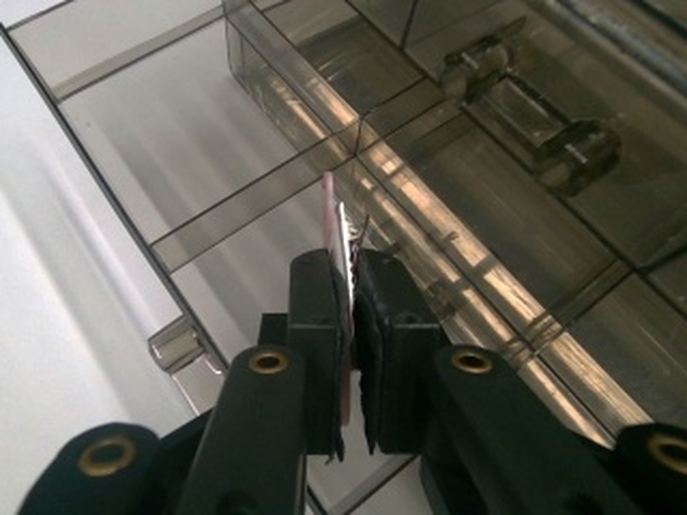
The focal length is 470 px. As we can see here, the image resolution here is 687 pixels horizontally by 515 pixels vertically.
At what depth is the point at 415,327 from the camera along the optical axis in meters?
0.074

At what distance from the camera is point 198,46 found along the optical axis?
0.666 ft

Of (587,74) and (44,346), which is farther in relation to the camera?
(44,346)

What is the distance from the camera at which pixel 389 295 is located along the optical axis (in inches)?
3.29

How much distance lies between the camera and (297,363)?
2.68 inches

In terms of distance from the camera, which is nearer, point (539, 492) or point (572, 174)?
point (539, 492)

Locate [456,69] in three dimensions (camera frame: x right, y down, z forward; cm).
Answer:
(2.1, -3.6, 9.0)

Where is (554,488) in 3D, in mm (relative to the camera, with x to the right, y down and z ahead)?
(22, 24, 50)

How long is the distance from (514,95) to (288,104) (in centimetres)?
9.8

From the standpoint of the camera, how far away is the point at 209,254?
161 millimetres

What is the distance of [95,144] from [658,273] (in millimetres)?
181

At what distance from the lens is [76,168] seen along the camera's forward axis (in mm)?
168

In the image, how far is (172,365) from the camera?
98 mm

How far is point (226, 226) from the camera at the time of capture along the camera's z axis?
16.6cm

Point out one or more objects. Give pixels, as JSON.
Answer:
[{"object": "clear knob", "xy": [546, 119]}]

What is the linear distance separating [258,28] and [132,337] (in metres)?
0.113

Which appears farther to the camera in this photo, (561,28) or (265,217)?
(265,217)

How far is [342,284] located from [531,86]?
51mm
